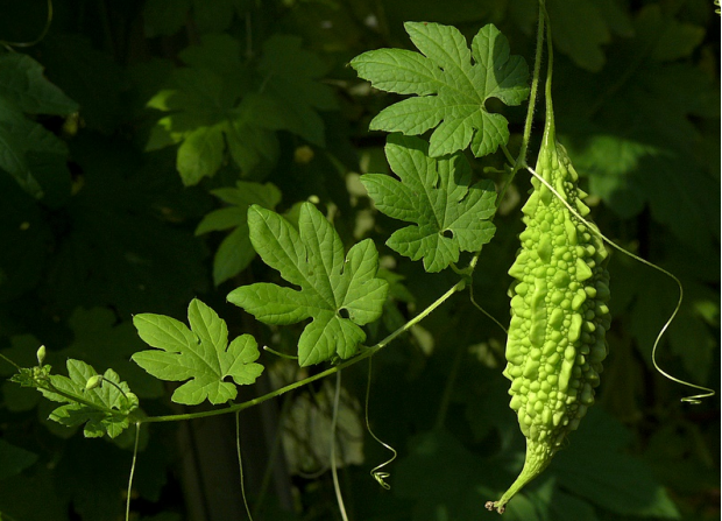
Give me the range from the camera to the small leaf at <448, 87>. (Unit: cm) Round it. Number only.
48
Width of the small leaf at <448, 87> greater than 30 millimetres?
yes
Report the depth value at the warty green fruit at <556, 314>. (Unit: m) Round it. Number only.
0.44
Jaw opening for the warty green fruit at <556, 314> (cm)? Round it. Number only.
3
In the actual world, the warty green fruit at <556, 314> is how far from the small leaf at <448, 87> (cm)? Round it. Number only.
10
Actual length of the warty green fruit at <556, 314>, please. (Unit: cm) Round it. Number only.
14
